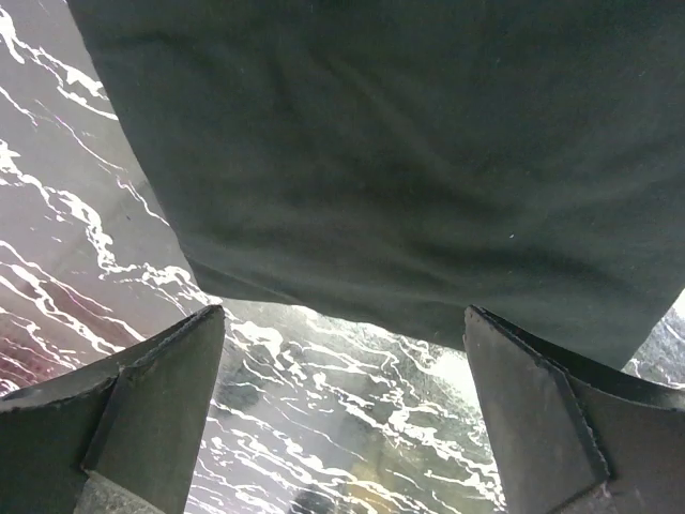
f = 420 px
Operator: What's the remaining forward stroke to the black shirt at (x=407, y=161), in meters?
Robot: 0.04 meters
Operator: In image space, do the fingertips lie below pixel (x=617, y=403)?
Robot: no
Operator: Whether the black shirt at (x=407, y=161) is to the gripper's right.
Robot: yes
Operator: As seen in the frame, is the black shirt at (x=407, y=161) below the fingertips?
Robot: no
